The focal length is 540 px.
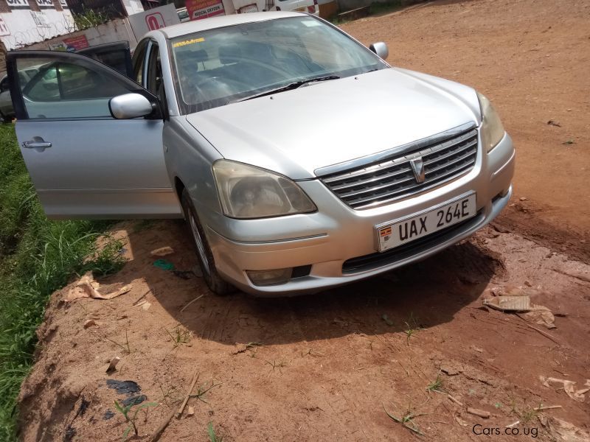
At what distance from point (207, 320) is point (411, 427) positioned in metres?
1.43

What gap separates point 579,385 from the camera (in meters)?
2.37

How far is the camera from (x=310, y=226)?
8.36 feet

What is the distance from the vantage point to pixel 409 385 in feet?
8.01

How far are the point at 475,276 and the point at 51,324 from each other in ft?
9.81

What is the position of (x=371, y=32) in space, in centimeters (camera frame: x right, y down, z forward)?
(211, -524, 1495)

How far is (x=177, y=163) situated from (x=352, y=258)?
126cm

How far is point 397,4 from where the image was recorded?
18.0m

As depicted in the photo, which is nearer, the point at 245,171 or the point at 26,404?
the point at 245,171

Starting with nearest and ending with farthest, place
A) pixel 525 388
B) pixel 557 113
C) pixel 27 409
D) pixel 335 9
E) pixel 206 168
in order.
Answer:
pixel 525 388 → pixel 206 168 → pixel 27 409 → pixel 557 113 → pixel 335 9

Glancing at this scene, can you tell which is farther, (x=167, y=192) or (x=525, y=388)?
(x=167, y=192)

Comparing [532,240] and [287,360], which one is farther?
[532,240]

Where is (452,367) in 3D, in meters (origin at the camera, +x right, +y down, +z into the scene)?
(0.74, 0.69, 2.52)

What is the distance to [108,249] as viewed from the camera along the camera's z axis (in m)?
4.66

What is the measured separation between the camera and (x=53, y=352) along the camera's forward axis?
360cm

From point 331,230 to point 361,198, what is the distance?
0.70ft

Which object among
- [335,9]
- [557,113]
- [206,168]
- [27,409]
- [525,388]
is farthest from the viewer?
[335,9]

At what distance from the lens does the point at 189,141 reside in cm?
303

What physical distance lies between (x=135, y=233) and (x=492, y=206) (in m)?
3.24

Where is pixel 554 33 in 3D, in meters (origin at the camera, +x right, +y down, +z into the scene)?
(4.27, -3.08, 8.87)

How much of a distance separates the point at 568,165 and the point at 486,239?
1.35 m

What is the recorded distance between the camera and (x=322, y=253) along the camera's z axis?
8.55 feet

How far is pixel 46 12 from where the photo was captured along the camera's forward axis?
30094mm
